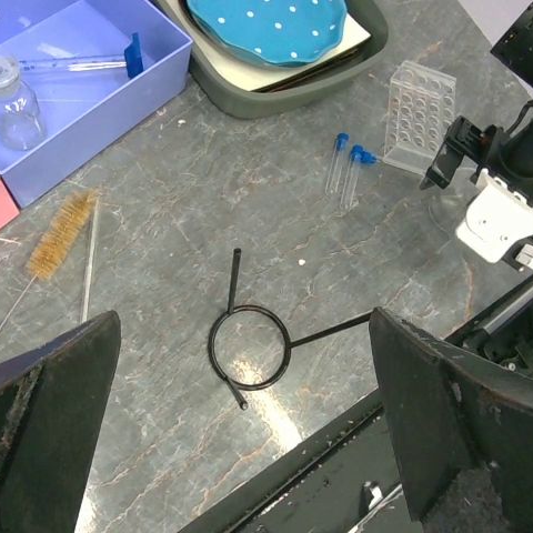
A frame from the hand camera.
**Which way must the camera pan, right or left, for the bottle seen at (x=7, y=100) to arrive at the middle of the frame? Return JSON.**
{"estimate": "left"}

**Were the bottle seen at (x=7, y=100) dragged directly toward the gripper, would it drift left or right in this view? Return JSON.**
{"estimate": "right"}

